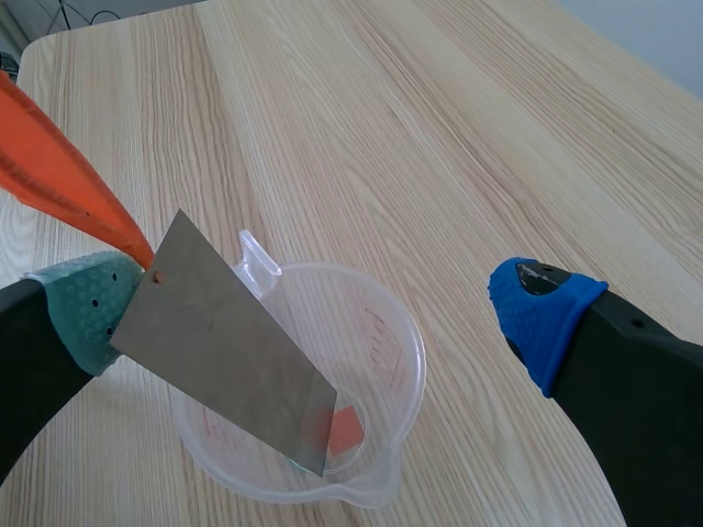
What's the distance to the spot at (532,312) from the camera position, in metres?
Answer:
Estimated at 0.095 metres.
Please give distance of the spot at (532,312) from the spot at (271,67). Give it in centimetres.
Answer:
43.1 centimetres or so.
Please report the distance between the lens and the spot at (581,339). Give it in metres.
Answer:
Roughly 0.085 metres.
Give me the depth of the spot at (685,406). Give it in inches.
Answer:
About 2.5 inches.
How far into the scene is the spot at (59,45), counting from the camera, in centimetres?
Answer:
The spot at (59,45) sits about 49.2 centimetres away.
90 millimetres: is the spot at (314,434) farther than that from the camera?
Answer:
yes
